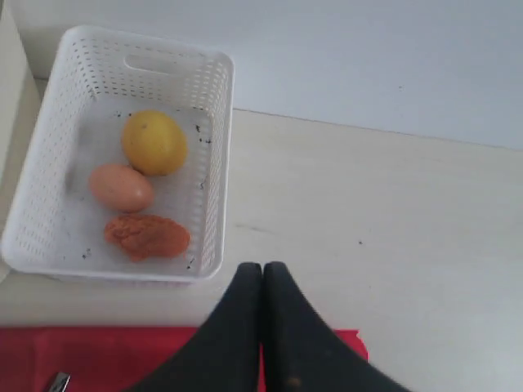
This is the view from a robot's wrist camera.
1. What gripper opening do I need for the egg located at (117, 185) in cm?
5.5 centimeters
